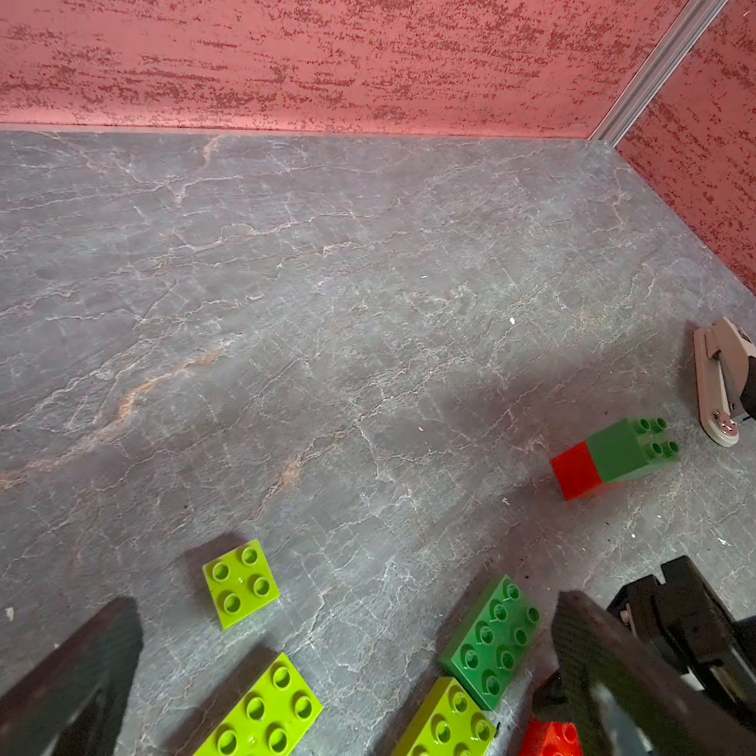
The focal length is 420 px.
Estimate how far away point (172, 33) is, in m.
0.383
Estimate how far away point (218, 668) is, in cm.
22.0
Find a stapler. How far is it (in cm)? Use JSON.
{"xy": [740, 389], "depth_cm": 41.3}
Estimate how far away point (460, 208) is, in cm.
50.2
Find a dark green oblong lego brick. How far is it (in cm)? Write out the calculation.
Pixel: (492, 636)
Edges: (463, 686), (524, 596)
Size in pixels = √((524 − 463)² + (686 − 596)²) = 109 px
True size ≈ 6.3 cm
Distance from the camera = focal length × true size / size in pixels = 420 × 6.3 / 109 = 24.3 cm
